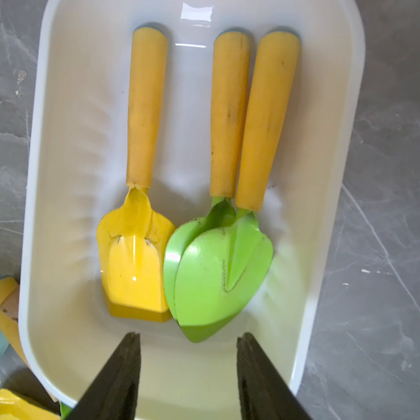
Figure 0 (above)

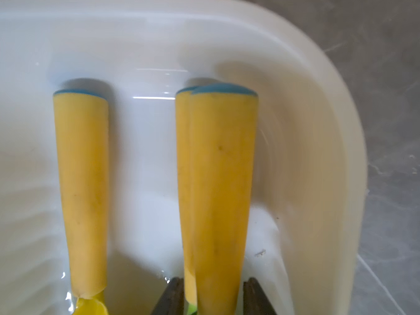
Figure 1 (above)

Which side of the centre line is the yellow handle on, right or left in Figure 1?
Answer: left
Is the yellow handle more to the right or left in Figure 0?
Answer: right
